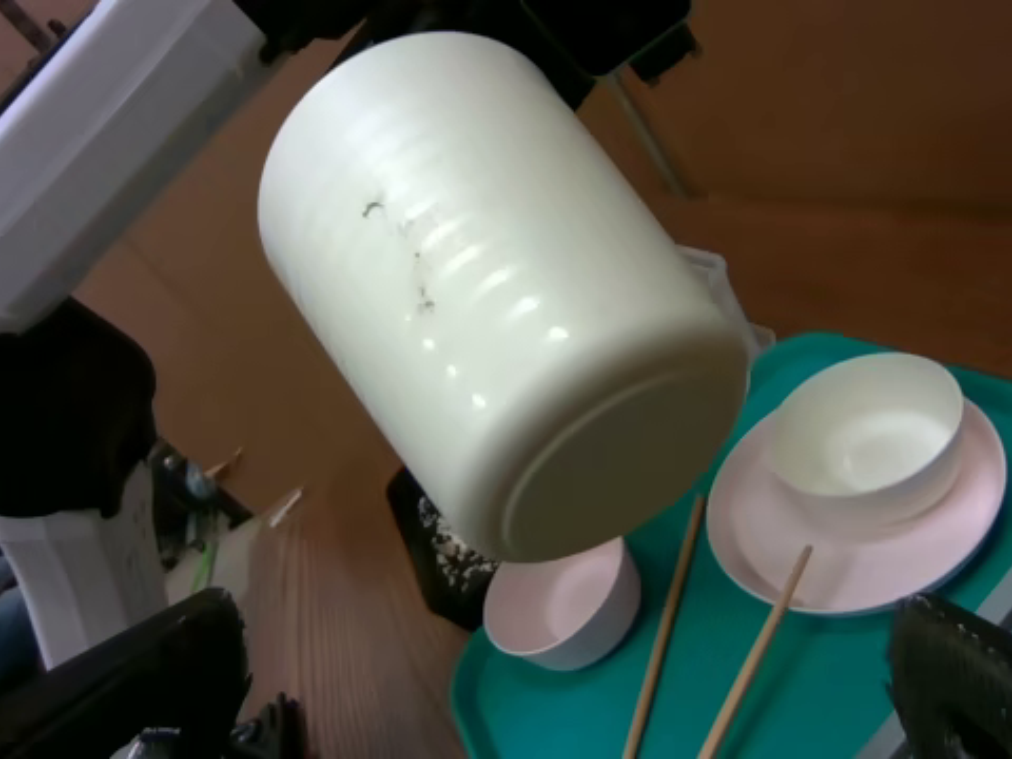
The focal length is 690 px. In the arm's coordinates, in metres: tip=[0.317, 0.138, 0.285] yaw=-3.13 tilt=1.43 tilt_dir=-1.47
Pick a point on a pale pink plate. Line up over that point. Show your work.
Pale pink plate: at (871, 568)
Spot straight below the gripper: below the picture
Error right in the picture ≈ 0.032 m
Error up in the picture ≈ 0.209 m
Picture right, in the arm's axes = (cos(yaw), sin(yaw)) = (cos(-3.13), sin(-3.13)) = (-1.000, -0.012)
Picture up, in the arm's axes = (-sin(yaw), cos(yaw)) = (0.012, -1.000)
Move = error right × picture right + error up × picture up = 0.032 × (-1.000, -0.012) + 0.209 × (0.012, -1.000) = (-0.029, -0.209) m
New position = tip + move = (0.317, 0.138) + (-0.029, -0.209) = (0.288, -0.071) m
Length of the move = √((-0.029)² + (-0.209)²) = 0.211 m
Lined up before moving (within 0.02 m)? 0.211 ≥ 0.02, so no
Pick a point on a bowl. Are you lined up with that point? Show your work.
Bowl: at (561, 604)
Spot straight below the gripper: below the picture
Error right in the picture ≈ -0.185 m
Error up in the picture ≈ 0.273 m
Picture right, in the arm's axes = (cos(yaw), sin(yaw)) = (cos(-3.13), sin(-3.13)) = (-1.000, -0.012)
Picture up, in the arm's axes = (-sin(yaw), cos(yaw)) = (0.012, -1.000)
Move = error right × picture right + error up × picture up = -0.185 × (-1.000, -0.012) + 0.273 × (0.012, -1.000) = (0.188, -0.271) m
New position = tip + move = (0.317, 0.138) + (0.188, -0.271) = (0.505, -0.133) m
Length of the move = √(0.188² + (-0.271)²) = 0.330 m
Lined up (within 0.02 m)? 0.330 ≥ 0.02, so no
